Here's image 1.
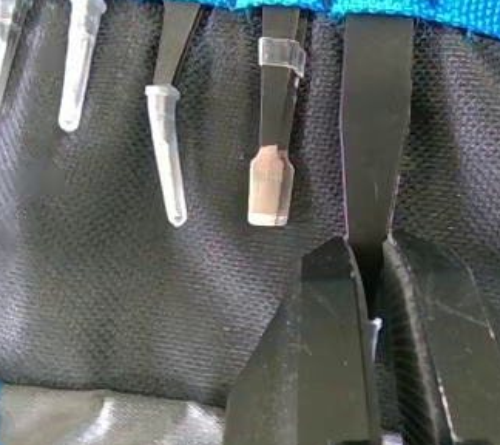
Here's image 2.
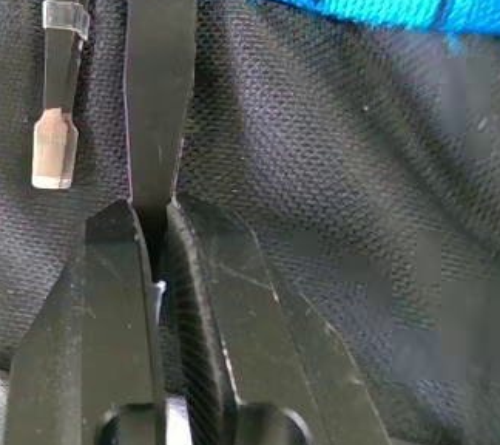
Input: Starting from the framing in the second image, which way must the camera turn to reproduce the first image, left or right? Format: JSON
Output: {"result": "left"}
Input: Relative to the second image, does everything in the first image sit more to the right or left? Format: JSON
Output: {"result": "right"}
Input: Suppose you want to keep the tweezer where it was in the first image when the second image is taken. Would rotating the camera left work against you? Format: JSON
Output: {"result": "no"}
